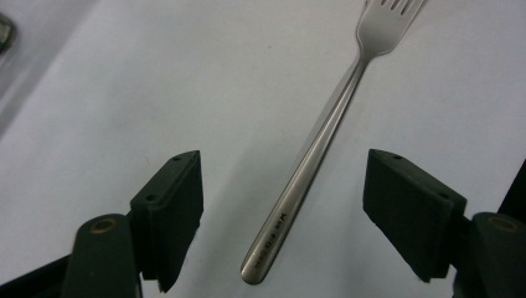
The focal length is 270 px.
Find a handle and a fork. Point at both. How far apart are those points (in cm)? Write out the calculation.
Handle: pixel (263, 251), depth ≈ 13.3 cm
Fork: pixel (387, 15), depth ≈ 14.4 cm
Difference in the image plane ≈ 14.0 cm
Depth difference = 14.4 − 13.3 = 1.1 cm
Total distance = √(difference in the image plane² + depth difference²) = √(14.0² + 1.1²) = 14.0 cm
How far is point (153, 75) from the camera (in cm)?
14.2
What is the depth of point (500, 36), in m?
0.143
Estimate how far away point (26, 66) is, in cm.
14.2
